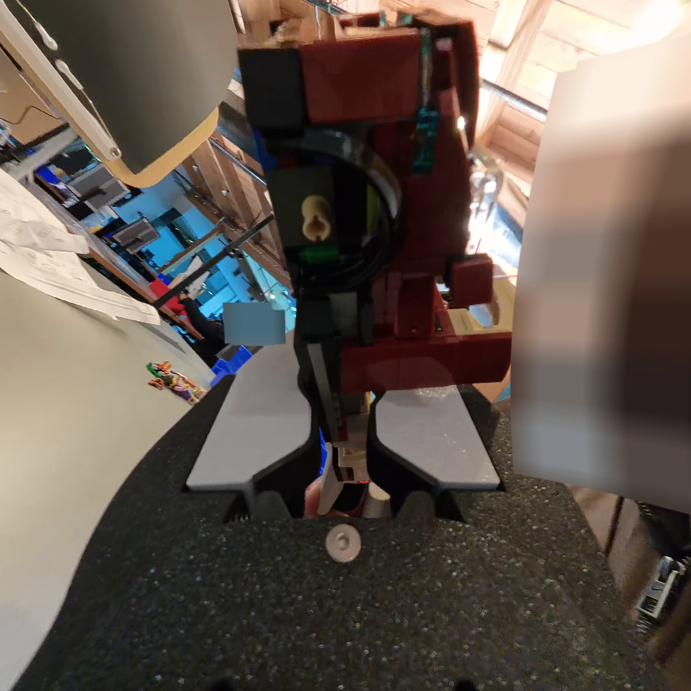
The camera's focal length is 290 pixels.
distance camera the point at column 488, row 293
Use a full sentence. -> The camera is separated from the point at column 488, row 293 by 7.1 cm.
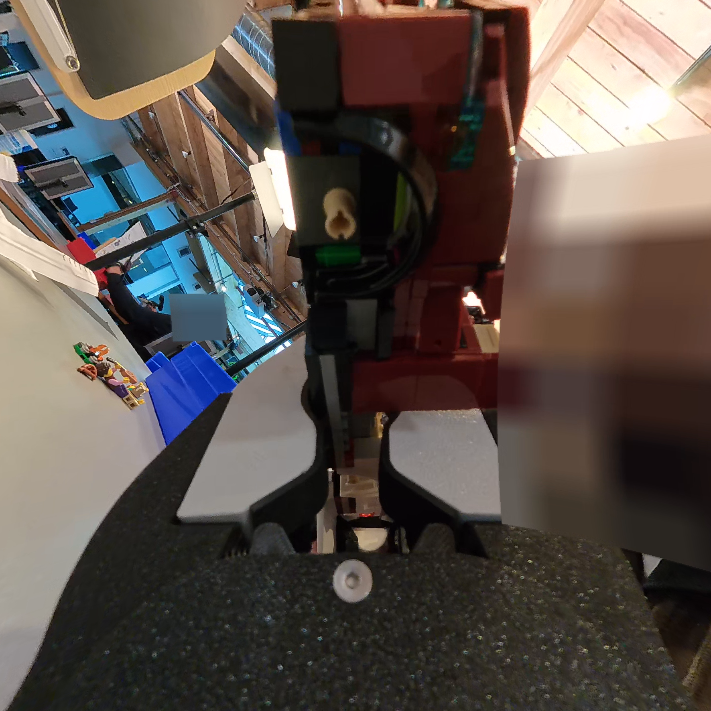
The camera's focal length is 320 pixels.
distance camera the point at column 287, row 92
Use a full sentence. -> The camera is separated from the point at column 287, row 92 by 5.3 cm.
